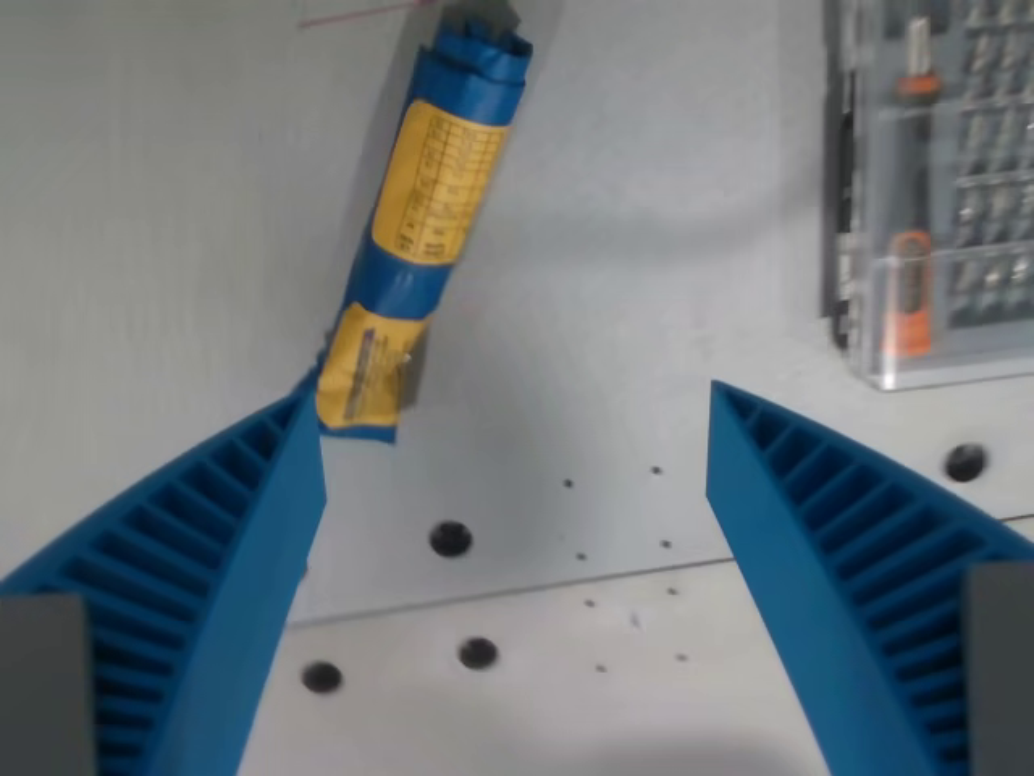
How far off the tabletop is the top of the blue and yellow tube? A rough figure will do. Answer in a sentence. The top of the blue and yellow tube is 0.04 m above the tabletop.
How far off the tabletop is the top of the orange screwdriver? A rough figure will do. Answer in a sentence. The top of the orange screwdriver is 0.02 m above the tabletop.
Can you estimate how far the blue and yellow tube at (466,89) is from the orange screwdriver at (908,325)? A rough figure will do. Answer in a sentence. The orange screwdriver at (908,325) and the blue and yellow tube at (466,89) are 0.18 m apart.
